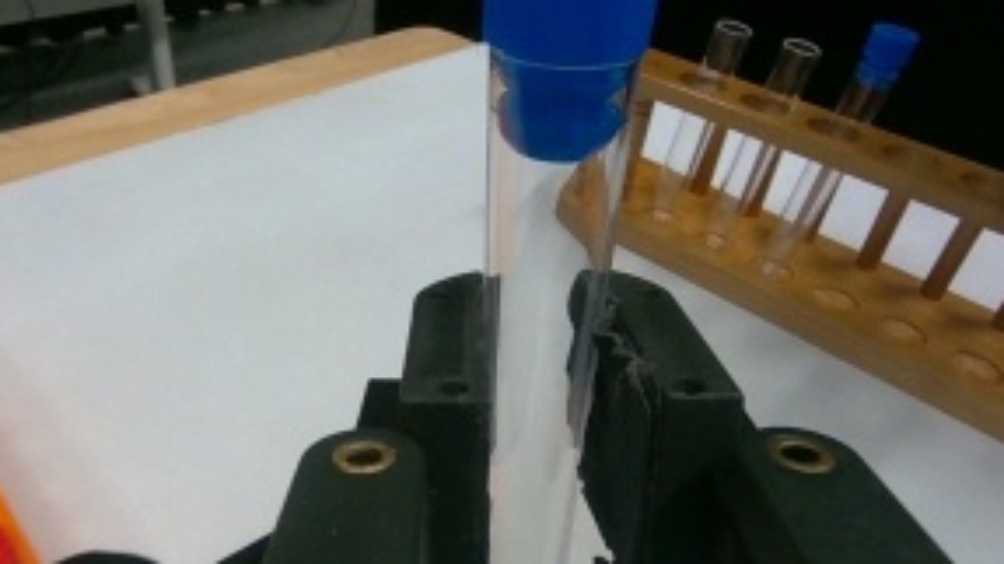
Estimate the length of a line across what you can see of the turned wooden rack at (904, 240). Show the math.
Actual span ≈ 9.1 cm
Opposite edges: (860, 366), (936, 151)
Span in the image = sqrt((936 - 860)^2 + (366 - 151)^2) = 228 px
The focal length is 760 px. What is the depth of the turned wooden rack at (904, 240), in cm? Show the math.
Distance = focal length * actual span / span in the image = 760 * 9.1 / 228 = 30.3 cm
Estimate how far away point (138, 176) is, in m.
0.392
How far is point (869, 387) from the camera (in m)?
0.315
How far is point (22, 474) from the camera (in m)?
0.244
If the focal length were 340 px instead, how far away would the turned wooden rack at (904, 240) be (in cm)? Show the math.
Distance = focal length * actual span / span in the image = 340 * 9.1 / 228 = 13.6 cm
